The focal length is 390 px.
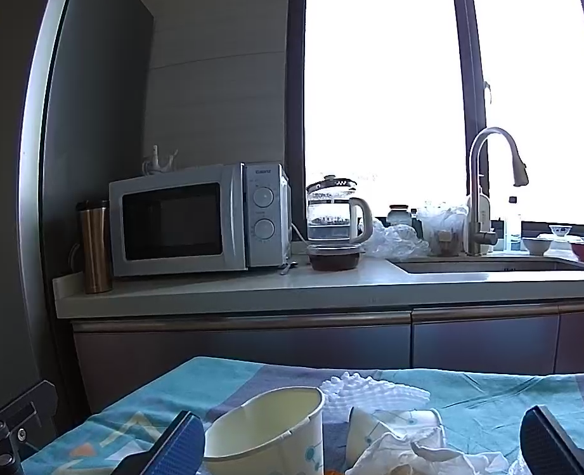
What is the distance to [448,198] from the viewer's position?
1375mm

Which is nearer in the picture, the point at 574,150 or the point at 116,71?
the point at 116,71

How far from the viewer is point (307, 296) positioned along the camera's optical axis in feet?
2.332

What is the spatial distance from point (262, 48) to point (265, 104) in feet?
0.735

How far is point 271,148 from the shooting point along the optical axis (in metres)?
1.286

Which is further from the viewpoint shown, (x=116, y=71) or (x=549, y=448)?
(x=116, y=71)

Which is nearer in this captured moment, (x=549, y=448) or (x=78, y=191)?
(x=549, y=448)

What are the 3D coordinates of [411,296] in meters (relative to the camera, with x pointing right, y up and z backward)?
(0.224, -0.109, -0.699)

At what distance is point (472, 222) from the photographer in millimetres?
1159

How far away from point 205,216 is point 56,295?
39.1 cm

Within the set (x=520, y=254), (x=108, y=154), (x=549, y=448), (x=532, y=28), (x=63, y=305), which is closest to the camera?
(x=549, y=448)

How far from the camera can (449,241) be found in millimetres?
1143

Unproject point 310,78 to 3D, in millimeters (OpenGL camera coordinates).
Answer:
(49, 608, -1404)

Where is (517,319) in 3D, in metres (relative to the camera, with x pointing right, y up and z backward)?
(0.452, -0.155, -0.679)

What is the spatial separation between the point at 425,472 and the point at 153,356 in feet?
2.165

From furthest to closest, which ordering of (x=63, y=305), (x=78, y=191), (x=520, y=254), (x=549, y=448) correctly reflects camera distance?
(x=520, y=254), (x=78, y=191), (x=63, y=305), (x=549, y=448)

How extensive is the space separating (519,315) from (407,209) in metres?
0.645

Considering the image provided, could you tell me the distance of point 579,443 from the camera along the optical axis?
0.251 metres

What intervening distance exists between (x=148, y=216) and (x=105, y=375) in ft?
1.296

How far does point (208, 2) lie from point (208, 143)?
57.8 centimetres

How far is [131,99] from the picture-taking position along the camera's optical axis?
1.178m

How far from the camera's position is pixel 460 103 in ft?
4.452

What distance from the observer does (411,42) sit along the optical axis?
1.364 meters
